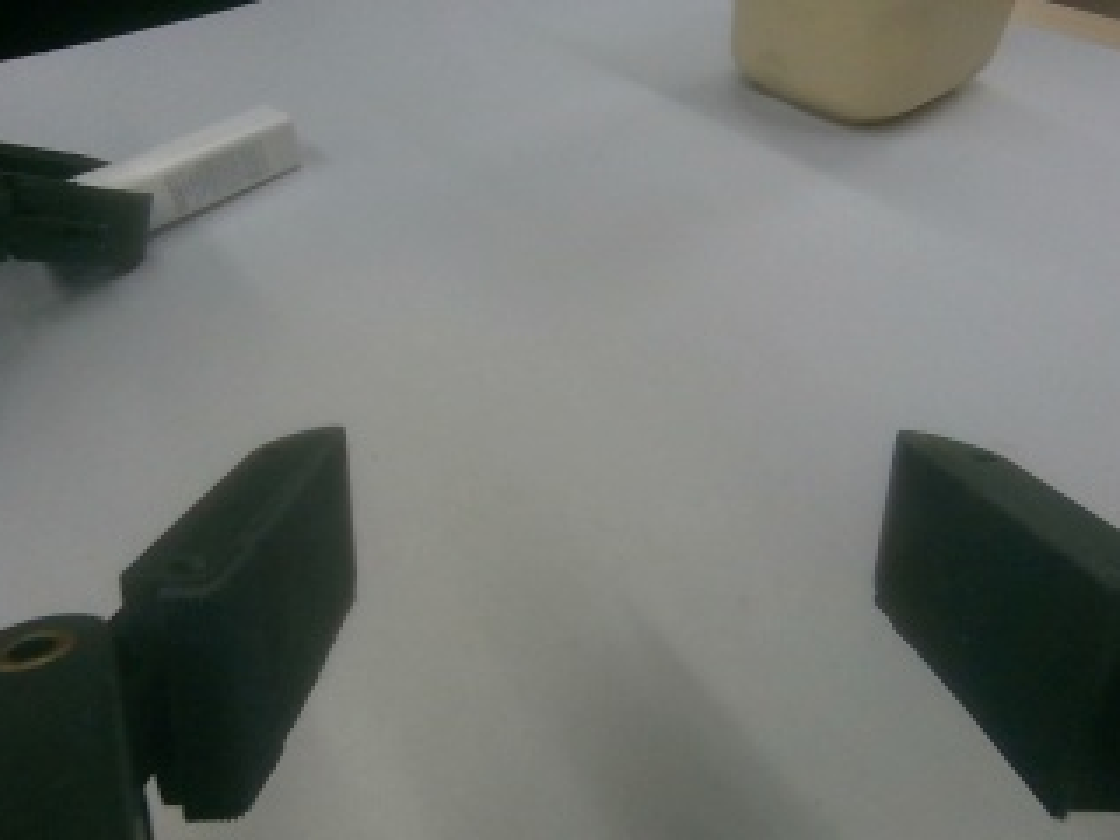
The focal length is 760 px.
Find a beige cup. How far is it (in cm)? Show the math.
Location: (862, 61)
Endpoints: (736, 61), (988, 61)
Apparent span = 988 − 736 = 252 px
Actual span ≈ 9.4 cm
Depth = focal length × actual span ÷ apparent span = 760 × 9.4 ÷ 252 = 28.3 cm
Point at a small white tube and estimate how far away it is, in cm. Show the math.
Location: (197, 169)
Endpoints: (178, 137), (206, 209)
Apparent span = √((206 − 178)² + (209 − 137)²) = 77 px
Actual span ≈ 2.6 cm
Depth = focal length × actual span ÷ apparent span = 760 × 2.6 ÷ 77 = 25.7 cm
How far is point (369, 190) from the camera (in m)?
0.28
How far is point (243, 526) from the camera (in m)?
0.07
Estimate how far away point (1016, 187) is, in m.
0.26
